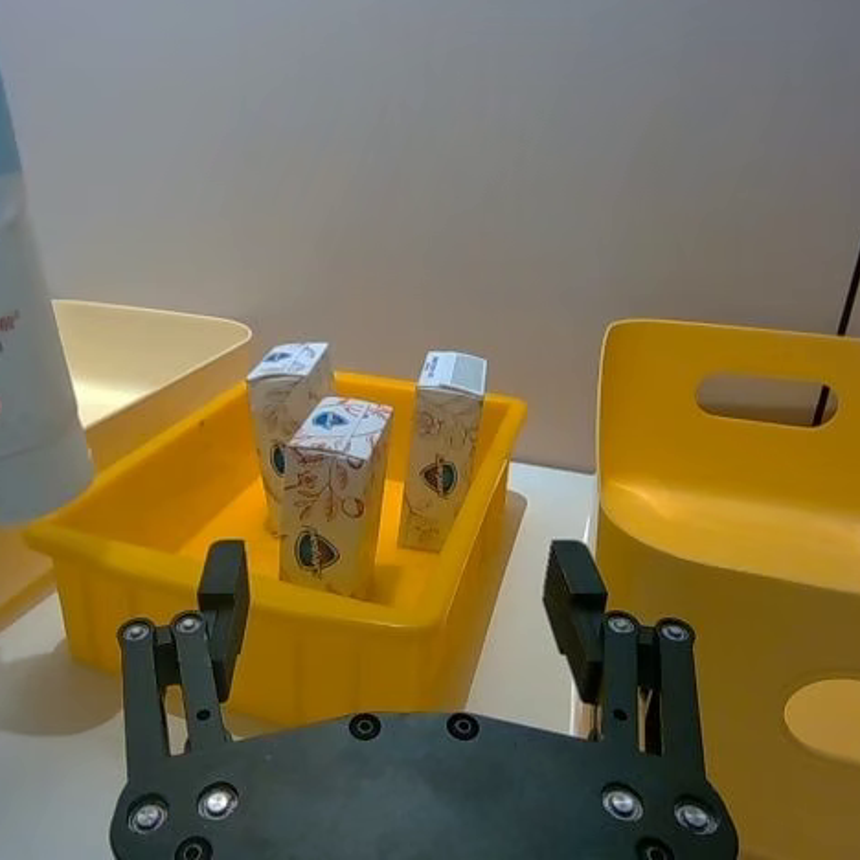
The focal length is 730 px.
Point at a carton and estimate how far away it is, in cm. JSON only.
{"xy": [451, 390], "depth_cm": 36.9}
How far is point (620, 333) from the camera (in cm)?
44.7
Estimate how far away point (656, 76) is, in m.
0.419
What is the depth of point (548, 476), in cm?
51.6
